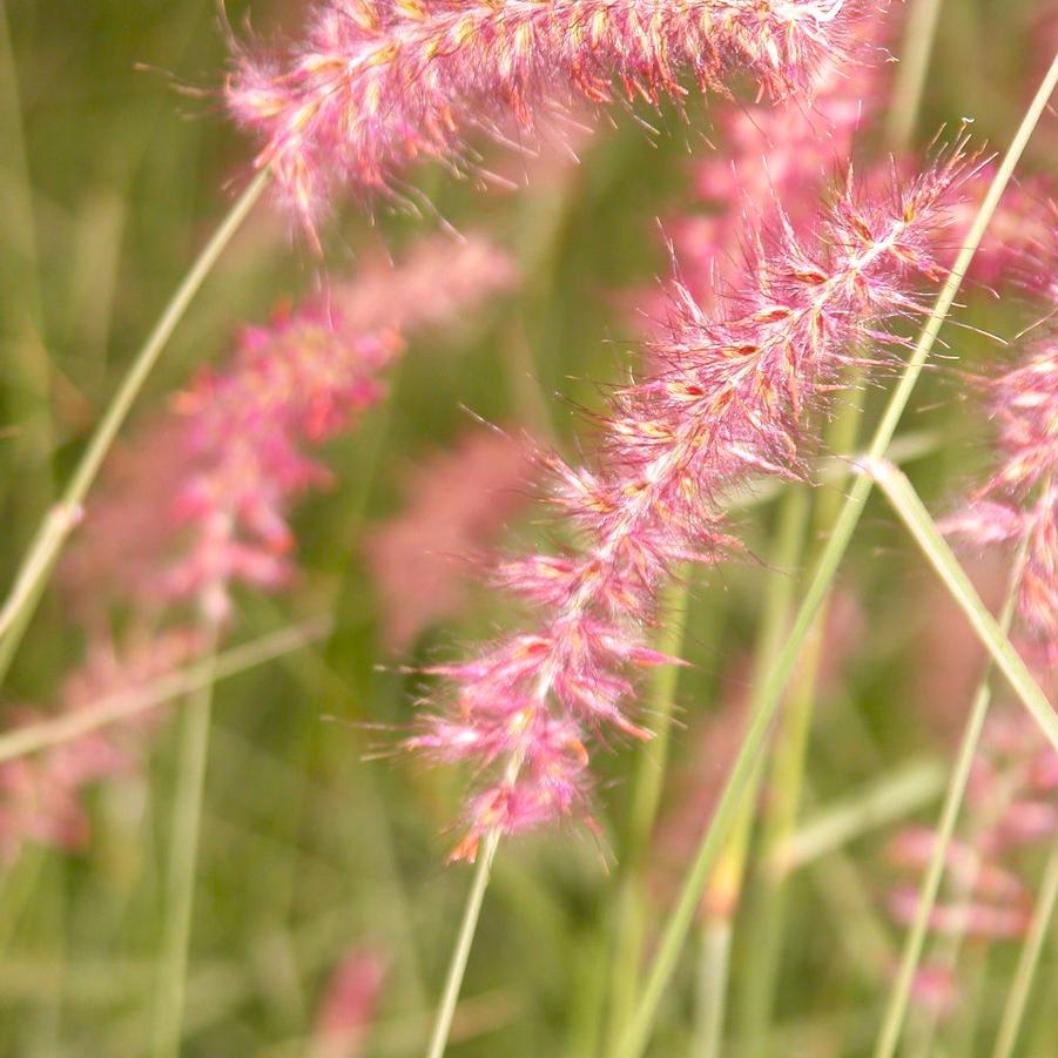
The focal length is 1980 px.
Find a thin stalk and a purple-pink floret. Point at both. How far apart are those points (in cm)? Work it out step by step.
Thin stalk: pixel (789, 763), depth ≈ 28.3 cm
Purple-pink floret: pixel (672, 492), depth ≈ 21.2 cm
Gap in the image plane ≈ 4.3 cm
Depth gap = 28.3 − 21.2 = 7.1 cm
Distance = √(gap in the image plane² + depth gap²) = √(4.3² + 7.1²) = 8.3 cm
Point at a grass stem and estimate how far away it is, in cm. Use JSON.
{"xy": [645, 807], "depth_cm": 27.8}
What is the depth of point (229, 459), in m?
0.29
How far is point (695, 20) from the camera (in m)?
0.21
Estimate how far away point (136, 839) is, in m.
0.37
